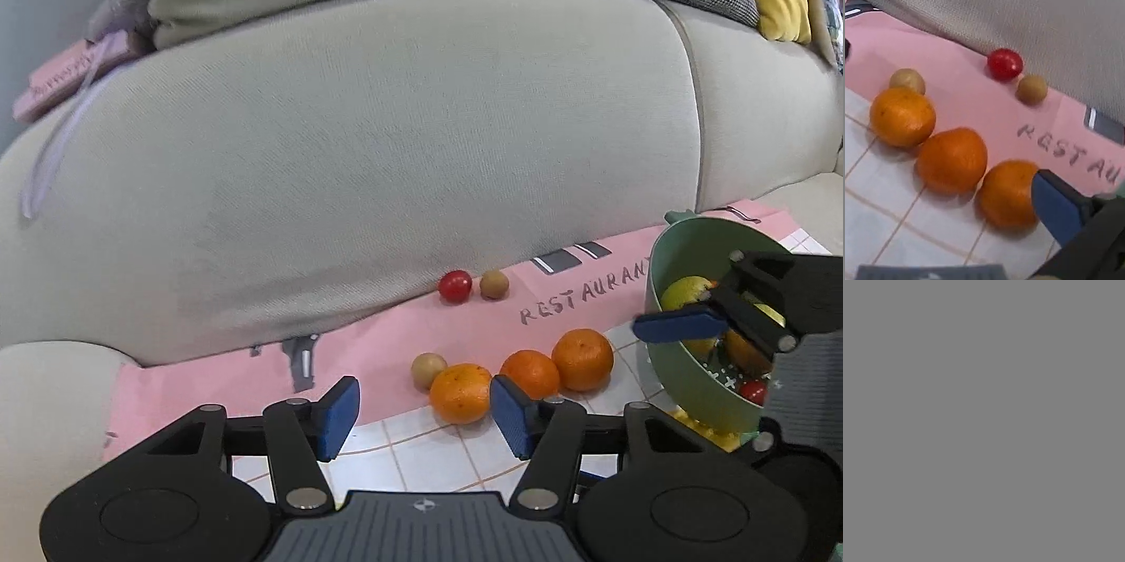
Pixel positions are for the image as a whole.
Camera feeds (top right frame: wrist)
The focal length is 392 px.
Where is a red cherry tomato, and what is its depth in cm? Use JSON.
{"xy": [1004, 64], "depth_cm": 33.5}
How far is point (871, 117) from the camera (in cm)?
25.9
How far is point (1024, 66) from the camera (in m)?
0.358
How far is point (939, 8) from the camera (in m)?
0.372
